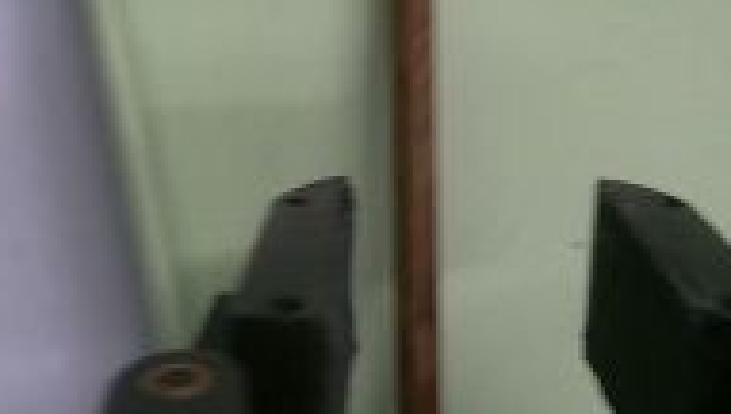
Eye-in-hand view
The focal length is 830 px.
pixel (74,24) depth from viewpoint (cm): 11.2
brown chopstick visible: yes
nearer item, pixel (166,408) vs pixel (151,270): pixel (166,408)
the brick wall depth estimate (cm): no brick wall in view
